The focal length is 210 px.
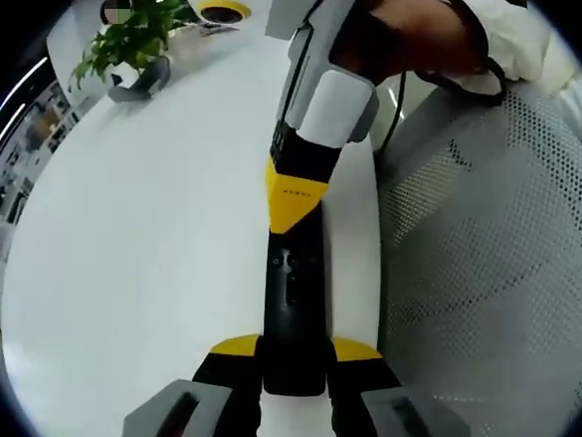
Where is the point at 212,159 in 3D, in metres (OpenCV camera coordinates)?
(-0.083, -0.063, 0.206)

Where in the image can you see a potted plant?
(133,41)

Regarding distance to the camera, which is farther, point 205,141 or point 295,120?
point 205,141

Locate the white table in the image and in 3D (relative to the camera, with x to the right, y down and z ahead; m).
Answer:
[138, 225], at (-0.153, 0.004, 0.171)

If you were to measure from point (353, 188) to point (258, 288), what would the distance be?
11.2 cm

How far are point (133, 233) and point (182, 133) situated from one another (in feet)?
0.487

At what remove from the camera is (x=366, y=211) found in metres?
0.162

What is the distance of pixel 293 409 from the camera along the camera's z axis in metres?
0.093

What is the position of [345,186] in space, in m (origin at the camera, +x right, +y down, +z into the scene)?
(0.047, -0.028, 0.176)

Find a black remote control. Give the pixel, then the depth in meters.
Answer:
(292, 310), 0.110 meters

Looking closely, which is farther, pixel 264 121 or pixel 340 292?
pixel 264 121

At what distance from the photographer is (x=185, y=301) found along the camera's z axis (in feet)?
0.441

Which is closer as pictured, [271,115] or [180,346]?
[180,346]

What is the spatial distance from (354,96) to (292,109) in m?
0.024

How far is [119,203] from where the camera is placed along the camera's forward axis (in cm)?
18.9

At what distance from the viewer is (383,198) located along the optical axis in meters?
0.180

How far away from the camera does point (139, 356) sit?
10.9 centimetres

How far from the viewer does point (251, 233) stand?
0.160 meters

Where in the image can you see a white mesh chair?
(486,275)

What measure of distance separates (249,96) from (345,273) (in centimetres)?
28.4

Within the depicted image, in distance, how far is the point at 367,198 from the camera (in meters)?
0.168
